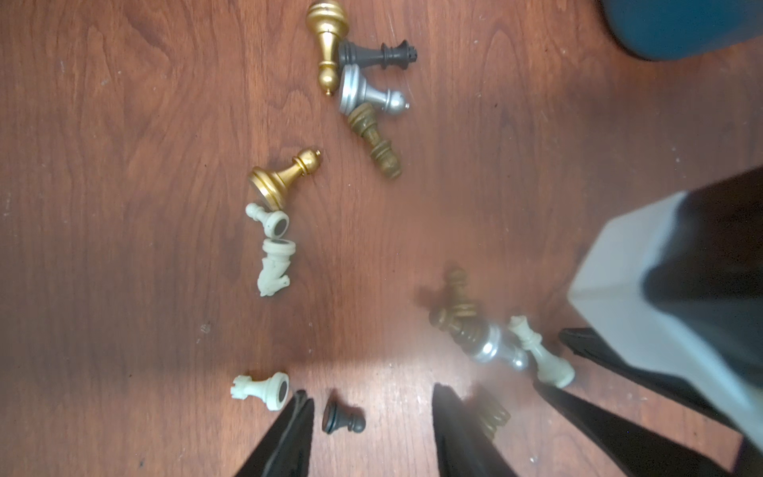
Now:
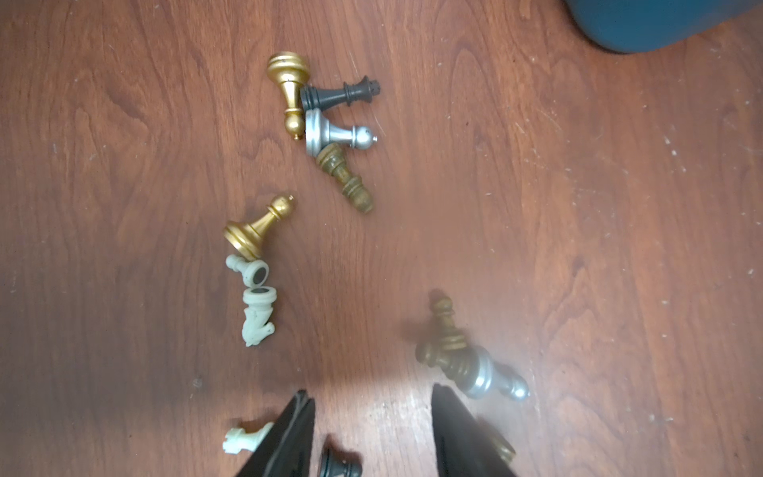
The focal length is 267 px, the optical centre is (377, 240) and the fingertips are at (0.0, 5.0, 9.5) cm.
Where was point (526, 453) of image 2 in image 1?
[518, 419]
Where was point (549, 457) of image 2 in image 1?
[537, 424]
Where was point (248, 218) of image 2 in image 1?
[272, 168]
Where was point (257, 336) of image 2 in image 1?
[273, 287]
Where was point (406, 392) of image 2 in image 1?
[413, 355]
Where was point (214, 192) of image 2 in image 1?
[236, 138]
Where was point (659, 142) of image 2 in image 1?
[666, 149]
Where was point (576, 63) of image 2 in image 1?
[601, 62]
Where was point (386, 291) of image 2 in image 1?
[404, 257]
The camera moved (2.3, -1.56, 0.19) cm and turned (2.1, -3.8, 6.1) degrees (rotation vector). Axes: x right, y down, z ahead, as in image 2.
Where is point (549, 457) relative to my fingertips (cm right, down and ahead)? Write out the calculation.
In image 1: (537, 424)
Lens distortion: small
Without the rotation = (537, 424) rotated by (-2.1, 3.8, -6.1) degrees = (588, 427)
Disparity in x = 588 - 549 = 39 px
Pixels from centre = 588 - 377 = 211 px
Depth = (focal length * move right - pixels from centre * move ahead) / disparity = (267 * 2.3 - 211 * 0.19) / 39 = (614.1 - 40.09) / 39 = 574.01 / 39 = 14.7 cm
Right of the camera ~ 9.5 cm
Down from the camera ~ 11.2 cm
Offset = (right, down, depth) - fingertips = (9.5, 11.2, 14.7) - (0.0, 5.0, 9.5) = (9.5, 6.2, 5.2) cm
Would the fingertips close on that exact spot? no
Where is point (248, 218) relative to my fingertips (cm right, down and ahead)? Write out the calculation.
In image 1: (272, 168)
Lens distortion: small
Without the rotation = (272, 168) rotated by (-2.1, 3.8, -6.1) degrees = (286, 190)
Disparity in x = 286 - 248 = 38 px
Pixels from centre = 286 - 377 = -91 px
Depth = (focal length * move right - pixels from centre * move ahead) / disparity = (267 * 2.3 - (-91) * 0.19) / 38 = (614.1 - (-17.29)) / 38 = 631.39 / 38 = 16.6 cm
Right of the camera = (x - centre x) * depth / focal length = (248 - 377) * 16.6 / 267 = -8.0 cm
Down from the camera = (y - centre y) * depth / focal length = (218 - 240) * 16.6 / 267 = -1.4 cm
Offset = (right, down, depth) - fingertips = (-8.0, -1.4, 16.6) - (0.0, 5.0, 9.5) = (-8.0, -6.4, 7.1) cm
Would the fingertips close on that exact spot? no
